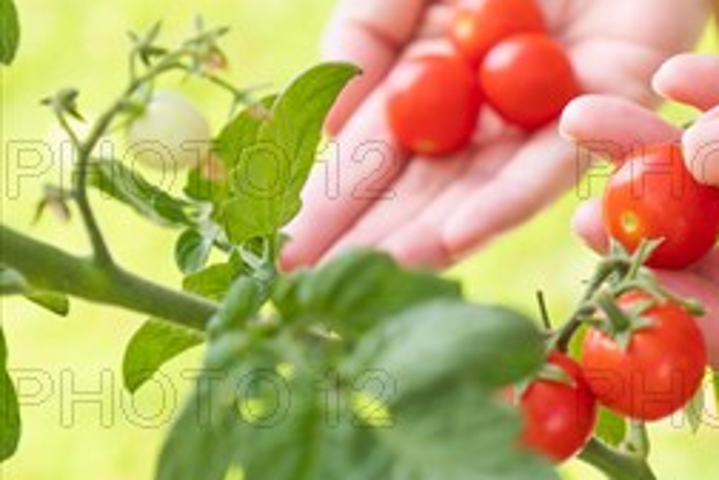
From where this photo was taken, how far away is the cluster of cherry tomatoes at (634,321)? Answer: Close to 77 centimeters.
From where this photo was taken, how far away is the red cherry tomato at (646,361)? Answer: Close to 78 centimeters.
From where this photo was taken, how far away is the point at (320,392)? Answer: Close to 68 centimeters.
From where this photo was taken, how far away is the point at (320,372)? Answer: Close to 69 centimeters.
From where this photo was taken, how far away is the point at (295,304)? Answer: Close to 71 centimeters.
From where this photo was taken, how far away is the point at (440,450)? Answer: Close to 66 centimeters.
